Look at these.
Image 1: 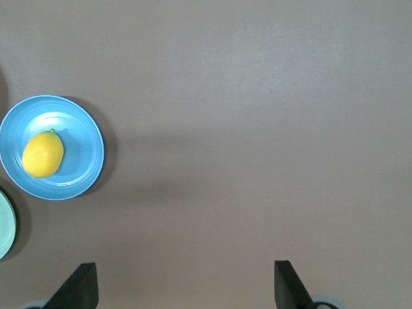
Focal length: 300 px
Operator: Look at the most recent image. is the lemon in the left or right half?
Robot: left
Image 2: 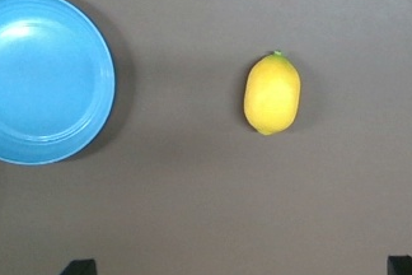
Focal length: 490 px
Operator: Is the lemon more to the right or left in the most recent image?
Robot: right
